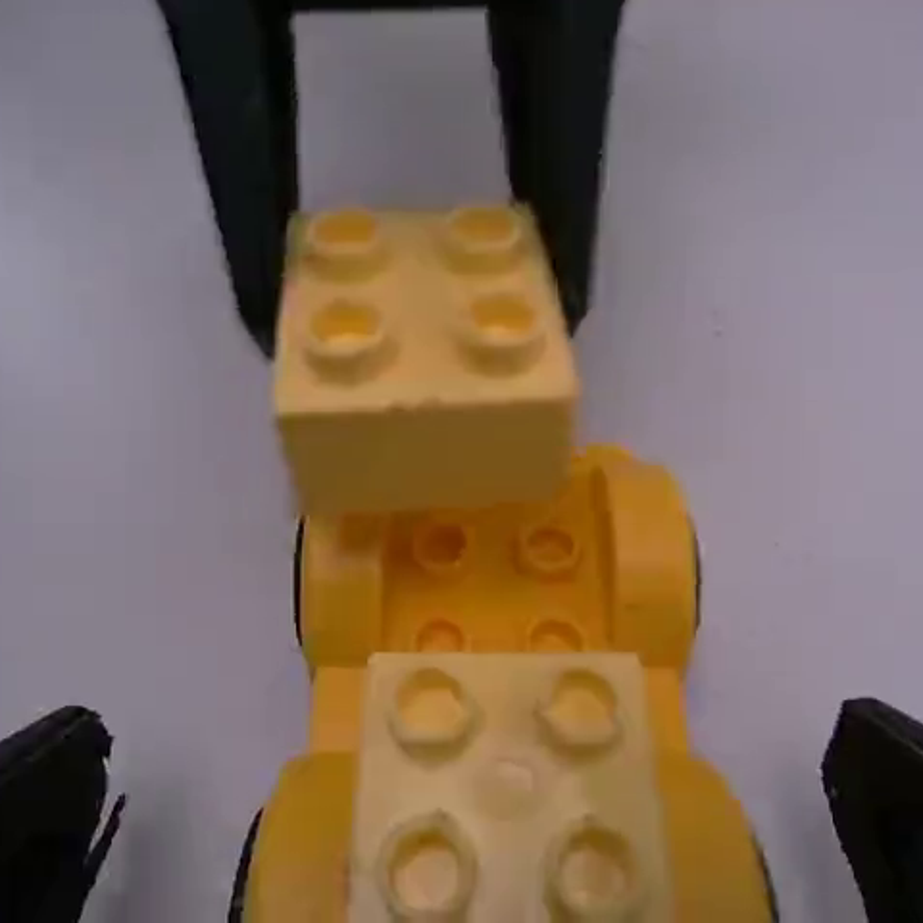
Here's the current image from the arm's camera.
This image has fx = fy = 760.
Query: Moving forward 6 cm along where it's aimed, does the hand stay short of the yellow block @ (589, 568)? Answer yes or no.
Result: No.
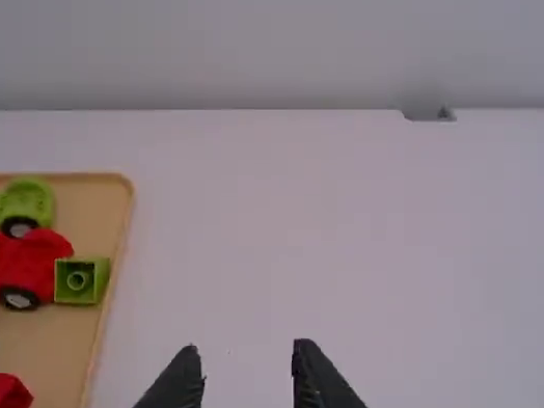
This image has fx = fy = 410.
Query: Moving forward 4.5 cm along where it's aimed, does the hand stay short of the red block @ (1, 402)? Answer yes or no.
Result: Yes.
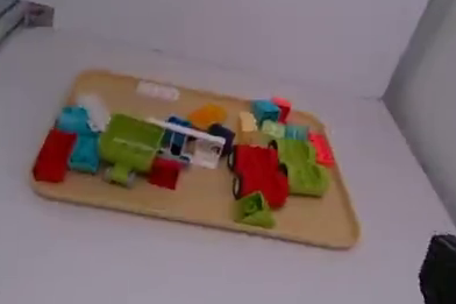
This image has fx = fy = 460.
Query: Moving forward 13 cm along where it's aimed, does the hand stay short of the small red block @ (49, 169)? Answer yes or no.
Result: Yes.
